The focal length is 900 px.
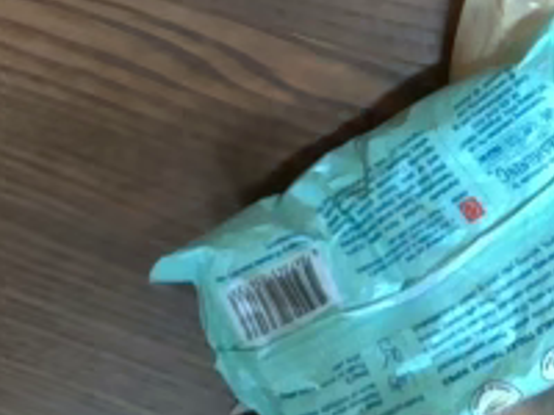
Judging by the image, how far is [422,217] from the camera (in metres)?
0.220

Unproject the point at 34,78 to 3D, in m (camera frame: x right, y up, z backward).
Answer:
(-0.071, 0.038, -0.264)

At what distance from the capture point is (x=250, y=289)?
224 mm

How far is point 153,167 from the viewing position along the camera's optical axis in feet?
0.869

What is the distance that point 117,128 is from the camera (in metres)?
0.264

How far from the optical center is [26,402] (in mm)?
283

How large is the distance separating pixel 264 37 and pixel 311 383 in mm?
97

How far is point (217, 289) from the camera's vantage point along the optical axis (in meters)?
0.224

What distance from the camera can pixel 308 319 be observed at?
0.226 metres

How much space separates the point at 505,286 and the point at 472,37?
2.53 inches

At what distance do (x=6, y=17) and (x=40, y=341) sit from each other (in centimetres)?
9.9

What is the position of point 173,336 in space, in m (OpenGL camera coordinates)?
(-0.031, -0.039, -0.274)

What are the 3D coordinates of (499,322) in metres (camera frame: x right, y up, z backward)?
(0.053, -0.027, -0.215)

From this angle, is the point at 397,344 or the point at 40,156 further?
the point at 40,156

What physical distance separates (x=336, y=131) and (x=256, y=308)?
61 mm

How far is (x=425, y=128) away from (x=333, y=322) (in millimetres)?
53

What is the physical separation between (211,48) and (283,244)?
0.216ft

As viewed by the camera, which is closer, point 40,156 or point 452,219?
point 452,219

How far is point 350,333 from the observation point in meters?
0.227

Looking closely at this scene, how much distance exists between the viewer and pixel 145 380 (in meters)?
0.278

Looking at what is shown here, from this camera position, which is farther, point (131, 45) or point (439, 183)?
point (131, 45)
